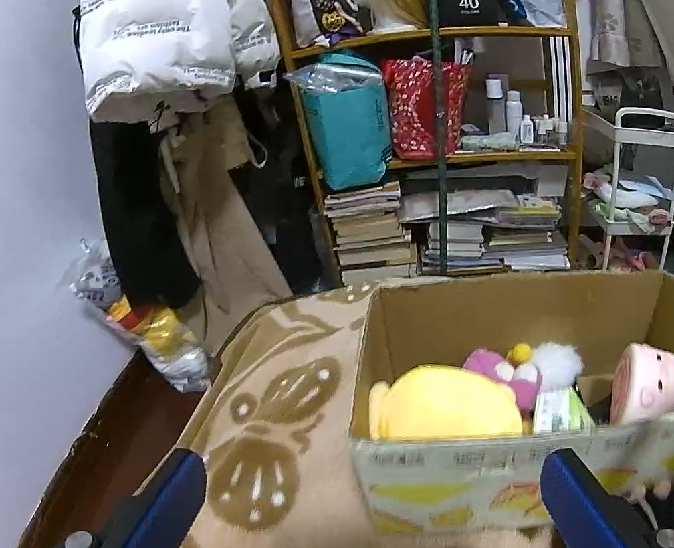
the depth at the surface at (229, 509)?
Looks like 29 cm.
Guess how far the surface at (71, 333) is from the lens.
Around 90 cm.
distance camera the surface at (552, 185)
Depth: 100 cm.
